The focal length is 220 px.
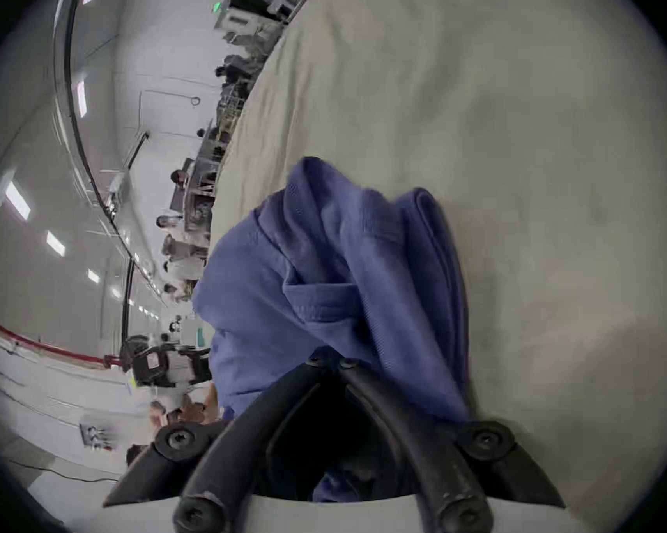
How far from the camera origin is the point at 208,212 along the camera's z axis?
247.0 centimetres

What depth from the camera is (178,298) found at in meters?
3.845

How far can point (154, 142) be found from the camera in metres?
5.966

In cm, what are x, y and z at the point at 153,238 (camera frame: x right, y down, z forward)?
(-753.2, -111.8, 725.7)

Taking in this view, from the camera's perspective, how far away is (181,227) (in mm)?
2232

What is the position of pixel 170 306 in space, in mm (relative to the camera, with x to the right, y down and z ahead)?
(-6658, 1686, 7420)

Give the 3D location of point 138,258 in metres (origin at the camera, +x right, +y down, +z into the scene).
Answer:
(-8.001, -0.235, 6.774)

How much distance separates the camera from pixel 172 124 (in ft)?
18.233

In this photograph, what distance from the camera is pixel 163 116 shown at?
509.7 centimetres

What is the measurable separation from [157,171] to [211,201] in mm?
7664

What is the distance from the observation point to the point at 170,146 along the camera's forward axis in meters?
6.482

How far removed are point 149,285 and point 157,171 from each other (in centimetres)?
476.3

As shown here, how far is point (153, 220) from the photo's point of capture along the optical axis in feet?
23.371

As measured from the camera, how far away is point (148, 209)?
6829mm

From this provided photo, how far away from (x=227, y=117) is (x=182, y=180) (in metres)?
2.866

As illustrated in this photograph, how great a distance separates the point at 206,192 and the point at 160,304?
8464 mm

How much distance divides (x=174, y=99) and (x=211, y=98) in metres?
1.380
